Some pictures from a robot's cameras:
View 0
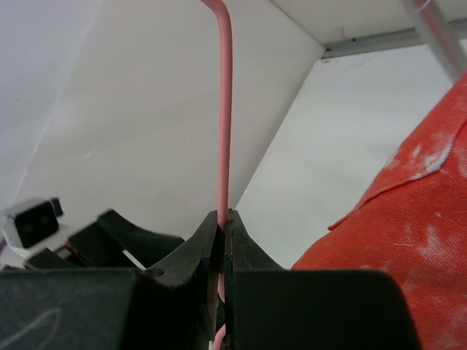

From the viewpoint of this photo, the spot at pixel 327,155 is 0.660 meters away.
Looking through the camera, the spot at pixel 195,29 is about 0.739 meters away.
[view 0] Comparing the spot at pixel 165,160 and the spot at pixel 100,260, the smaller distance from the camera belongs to the spot at pixel 100,260.
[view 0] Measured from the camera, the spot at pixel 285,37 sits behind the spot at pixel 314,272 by 0.789 meters.
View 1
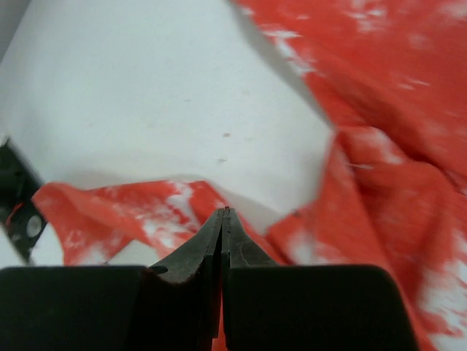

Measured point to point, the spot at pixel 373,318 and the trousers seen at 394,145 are 0.177 meters apart.
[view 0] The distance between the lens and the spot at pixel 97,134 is 0.742 meters.
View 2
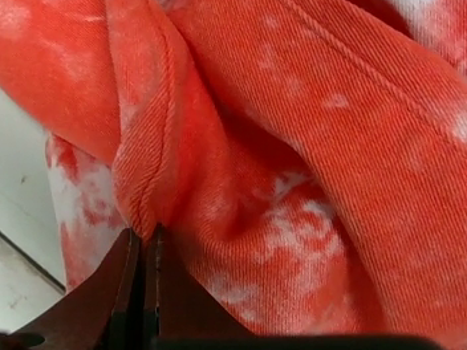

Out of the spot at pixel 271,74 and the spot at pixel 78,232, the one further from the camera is the spot at pixel 78,232.
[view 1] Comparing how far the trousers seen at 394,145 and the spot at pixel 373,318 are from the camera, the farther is the trousers seen at 394,145.
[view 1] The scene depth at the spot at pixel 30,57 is 0.511 meters.
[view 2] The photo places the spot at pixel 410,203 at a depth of 0.141 meters.
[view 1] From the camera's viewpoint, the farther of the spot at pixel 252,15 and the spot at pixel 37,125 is the spot at pixel 37,125.
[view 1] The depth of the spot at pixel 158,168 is 0.332 meters.
